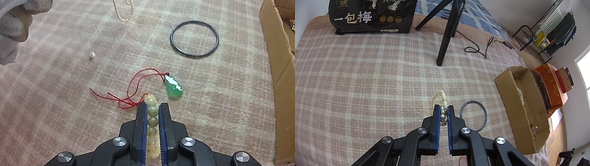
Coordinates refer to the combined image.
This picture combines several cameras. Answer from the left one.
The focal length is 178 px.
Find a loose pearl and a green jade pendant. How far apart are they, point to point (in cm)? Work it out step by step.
Loose pearl: pixel (92, 55), depth ≈ 24.7 cm
Green jade pendant: pixel (174, 86), depth ≈ 20.6 cm
Gap in the image plane ≈ 11.8 cm
Depth gap = 24.7 - 20.6 = 4.1 cm
Total distance = √(gap in the image plane² + depth gap²) = √(11.8² + 4.1²) = 12.5 cm
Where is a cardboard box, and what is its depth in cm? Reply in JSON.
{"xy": [289, 111], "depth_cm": 13.4}
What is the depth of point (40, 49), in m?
0.269
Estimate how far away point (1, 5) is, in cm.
9.9
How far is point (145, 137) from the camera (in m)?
0.084
